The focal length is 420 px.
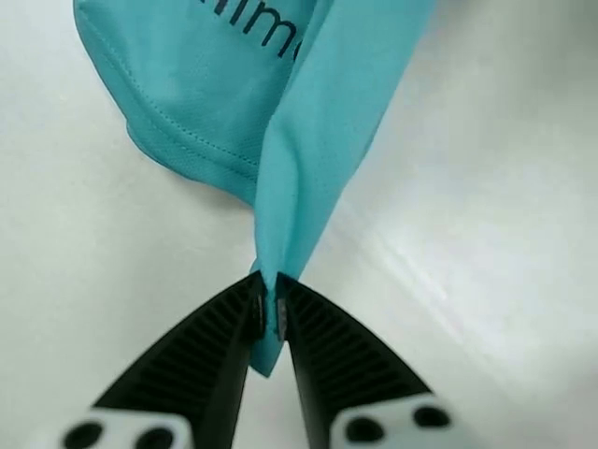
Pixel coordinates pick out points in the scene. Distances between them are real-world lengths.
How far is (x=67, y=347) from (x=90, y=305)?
0.047 meters

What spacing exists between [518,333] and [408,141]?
99 millimetres

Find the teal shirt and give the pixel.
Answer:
(308, 140)

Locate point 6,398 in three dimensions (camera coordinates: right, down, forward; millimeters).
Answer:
(-242, 144, 348)

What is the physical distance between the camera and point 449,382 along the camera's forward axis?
0.689 ft

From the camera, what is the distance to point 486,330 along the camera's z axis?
194 mm

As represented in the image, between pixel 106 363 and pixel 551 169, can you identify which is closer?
pixel 551 169

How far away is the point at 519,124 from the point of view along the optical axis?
16.3 cm

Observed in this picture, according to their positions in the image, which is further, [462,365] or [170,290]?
[170,290]

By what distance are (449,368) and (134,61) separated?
0.676 ft

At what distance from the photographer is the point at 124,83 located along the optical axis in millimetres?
195

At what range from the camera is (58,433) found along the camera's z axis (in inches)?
2.81

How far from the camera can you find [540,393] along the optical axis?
0.194 meters

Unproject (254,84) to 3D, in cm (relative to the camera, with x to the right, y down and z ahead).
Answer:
(-1.9, -6.0, 18.0)

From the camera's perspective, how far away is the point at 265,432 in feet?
0.854

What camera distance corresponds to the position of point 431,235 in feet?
0.617

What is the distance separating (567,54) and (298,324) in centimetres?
13.5

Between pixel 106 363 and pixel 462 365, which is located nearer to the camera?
pixel 462 365
